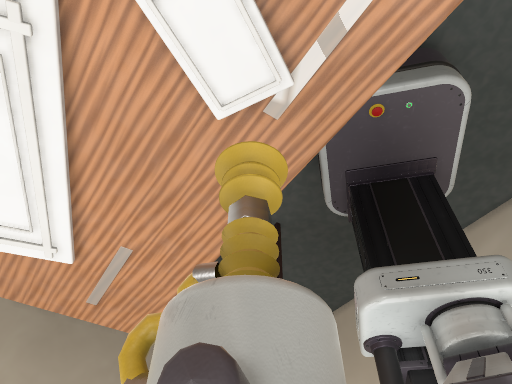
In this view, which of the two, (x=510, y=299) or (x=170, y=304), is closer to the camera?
(x=170, y=304)

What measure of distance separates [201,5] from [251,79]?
12.2 centimetres

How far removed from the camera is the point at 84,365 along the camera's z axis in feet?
7.94

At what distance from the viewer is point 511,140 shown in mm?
1519

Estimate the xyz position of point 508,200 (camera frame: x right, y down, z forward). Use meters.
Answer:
(1.208, 0.041, 1.750)

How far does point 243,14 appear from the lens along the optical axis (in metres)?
0.49

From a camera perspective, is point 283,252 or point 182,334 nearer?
point 182,334

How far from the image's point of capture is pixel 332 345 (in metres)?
0.07

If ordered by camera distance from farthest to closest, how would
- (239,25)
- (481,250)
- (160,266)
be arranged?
1. (481,250)
2. (160,266)
3. (239,25)

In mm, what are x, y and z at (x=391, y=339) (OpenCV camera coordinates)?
(315, 343, 850)

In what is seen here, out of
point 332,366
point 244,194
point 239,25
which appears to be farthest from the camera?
point 239,25

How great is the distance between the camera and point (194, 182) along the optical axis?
719 millimetres

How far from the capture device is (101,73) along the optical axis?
1.867 ft

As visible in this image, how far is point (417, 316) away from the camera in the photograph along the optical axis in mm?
790

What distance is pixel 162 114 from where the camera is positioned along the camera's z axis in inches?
24.28

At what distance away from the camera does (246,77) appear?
55.3 cm

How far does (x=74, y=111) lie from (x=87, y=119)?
2.3 cm

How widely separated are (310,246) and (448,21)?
1.23m

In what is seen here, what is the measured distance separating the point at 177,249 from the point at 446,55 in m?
1.13

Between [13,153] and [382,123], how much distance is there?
100.9cm

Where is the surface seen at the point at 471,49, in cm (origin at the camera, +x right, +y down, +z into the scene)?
(74.7, -49.4, 126.8)

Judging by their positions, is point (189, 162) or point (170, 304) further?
point (189, 162)

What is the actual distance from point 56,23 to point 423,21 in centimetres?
50.9
